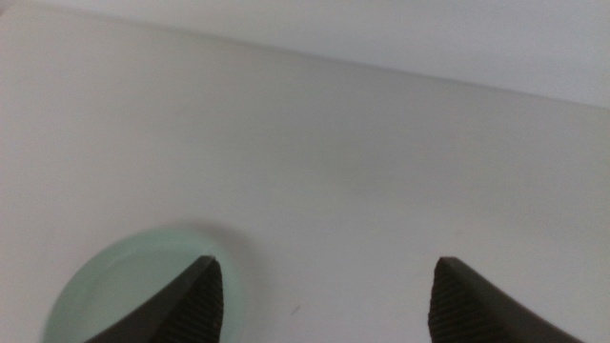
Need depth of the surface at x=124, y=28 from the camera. 68.6 cm
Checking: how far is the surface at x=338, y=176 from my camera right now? 50.7 cm
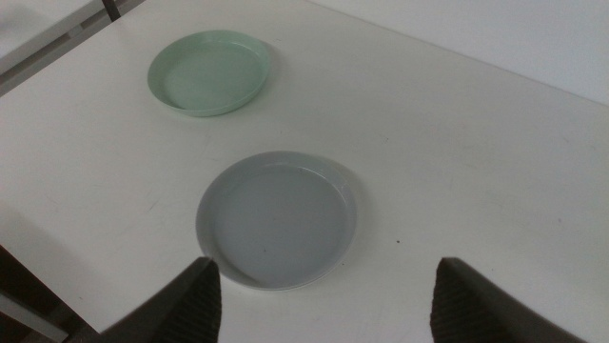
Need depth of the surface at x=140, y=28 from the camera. 76.2 cm
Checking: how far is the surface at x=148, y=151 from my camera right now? 58.7 cm
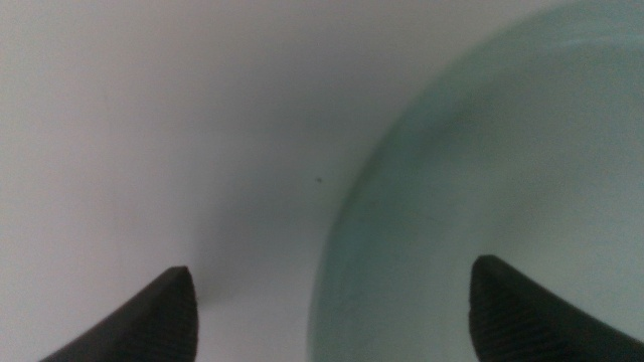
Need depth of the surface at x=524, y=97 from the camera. 13.5 cm
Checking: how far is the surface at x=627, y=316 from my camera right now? 14.4 cm
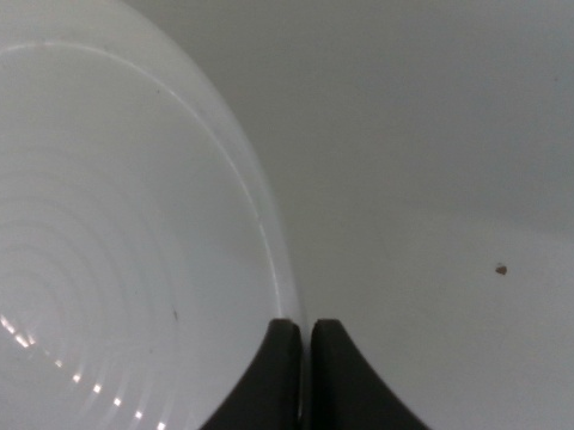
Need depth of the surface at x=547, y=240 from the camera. 16.2 cm
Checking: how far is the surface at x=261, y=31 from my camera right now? 19.1 cm
